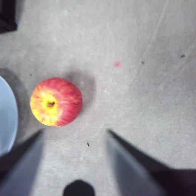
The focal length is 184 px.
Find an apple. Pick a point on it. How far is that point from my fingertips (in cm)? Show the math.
Where the fingertips would meet: at (76, 132), depth ≈ 13.4 cm
Apple: at (56, 101), depth ≈ 25.1 cm
Ahead = object depth − fingertip depth = 25.1 − 13.4 = 11.7 cm
Right of the fingertips ≈ -2.6 cm
Down from the fingertips ≈ -2.0 cm
Distance = √(ahead² + right² + down²) = √(11.7² + (-2.6)² + (-2.0)²) = 12.2 cm
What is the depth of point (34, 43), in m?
0.353
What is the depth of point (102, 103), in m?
0.291
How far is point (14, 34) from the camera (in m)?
0.375
